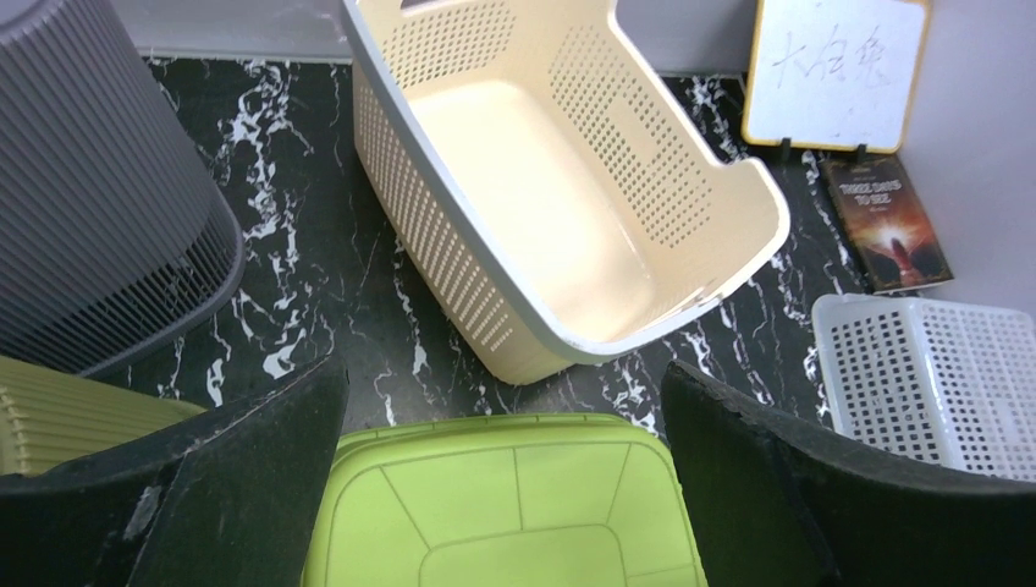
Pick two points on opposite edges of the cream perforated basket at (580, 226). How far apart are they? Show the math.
True size: about 29.1 cm
Edges: (399, 235), (653, 74)
Size in pixels = sqrt((653 - 399)^2 + (235 - 74)^2) = 301 px
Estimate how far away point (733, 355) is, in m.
0.622
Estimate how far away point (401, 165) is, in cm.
43.3
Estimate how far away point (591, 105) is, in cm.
58.7
